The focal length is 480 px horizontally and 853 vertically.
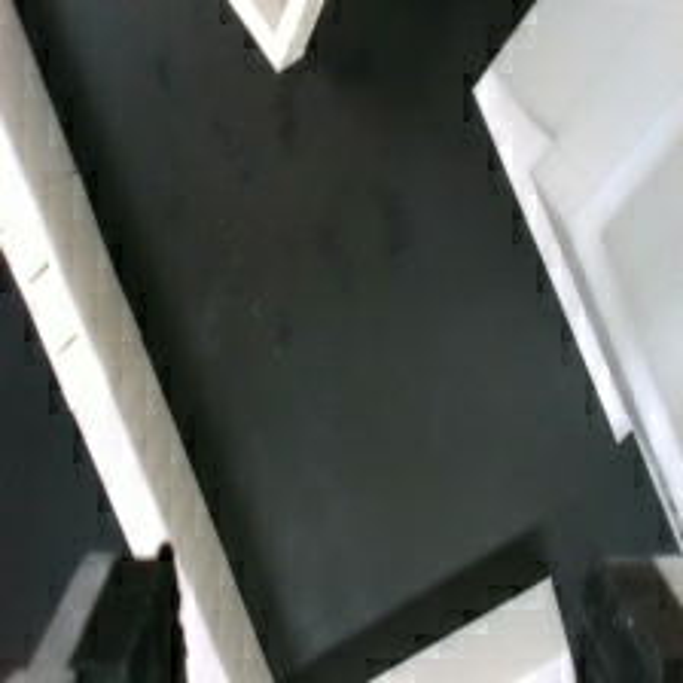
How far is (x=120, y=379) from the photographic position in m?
0.218

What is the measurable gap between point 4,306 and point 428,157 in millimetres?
211

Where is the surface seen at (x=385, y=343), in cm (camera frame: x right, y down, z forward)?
(1.9, 0.2, 22.6)

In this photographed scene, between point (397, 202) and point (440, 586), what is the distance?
11.7 centimetres

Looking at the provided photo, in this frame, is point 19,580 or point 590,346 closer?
point 590,346

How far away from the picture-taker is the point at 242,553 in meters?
0.258

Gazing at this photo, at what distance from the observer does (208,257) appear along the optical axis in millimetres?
225

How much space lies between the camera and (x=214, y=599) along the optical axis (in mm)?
244

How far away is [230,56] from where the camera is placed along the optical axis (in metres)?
0.206

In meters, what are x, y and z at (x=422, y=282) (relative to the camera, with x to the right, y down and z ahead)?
(0.034, -0.014, 0.218)

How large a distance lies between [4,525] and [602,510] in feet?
1.039

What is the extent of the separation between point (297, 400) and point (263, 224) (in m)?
0.051

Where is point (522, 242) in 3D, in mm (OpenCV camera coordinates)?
(77, -23, 210)

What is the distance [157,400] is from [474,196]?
0.522 ft

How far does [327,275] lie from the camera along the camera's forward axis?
222 millimetres

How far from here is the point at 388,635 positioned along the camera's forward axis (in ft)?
0.855

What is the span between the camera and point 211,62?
207mm

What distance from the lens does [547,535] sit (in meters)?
0.239

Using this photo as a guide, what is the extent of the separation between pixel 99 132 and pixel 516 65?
18.1cm

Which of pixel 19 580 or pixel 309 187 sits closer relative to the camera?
pixel 309 187
